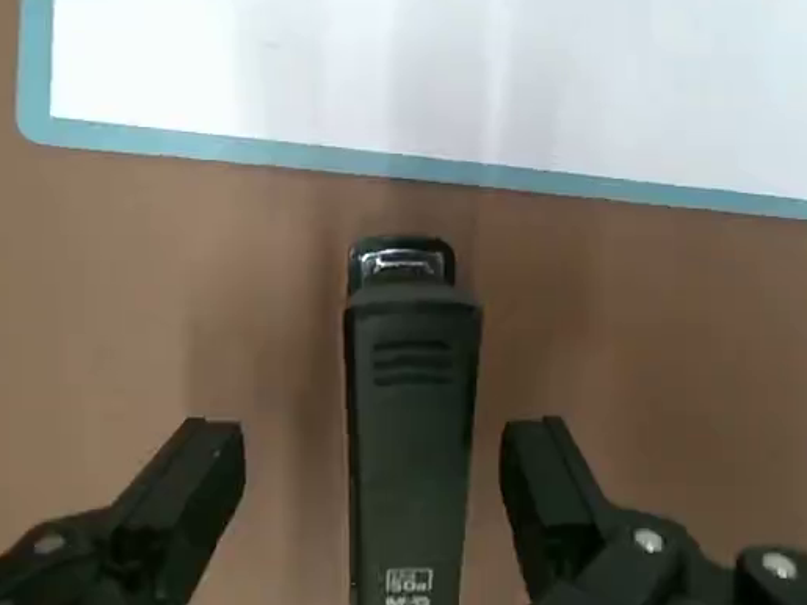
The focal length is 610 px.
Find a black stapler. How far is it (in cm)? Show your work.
Position in the image: (411, 422)
Endpoints: (347, 422), (472, 422)
Size in pixels = 472 - 347 = 125 px
True size ≈ 3.1 cm
Depth = focal length · true size / size in pixels = 610 · 3.1 / 125 = 15.1 cm
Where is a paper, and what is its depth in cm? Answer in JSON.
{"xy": [459, 13], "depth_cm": 21.6}
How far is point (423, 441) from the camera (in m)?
0.15
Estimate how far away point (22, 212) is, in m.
0.21
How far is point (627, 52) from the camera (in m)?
0.22
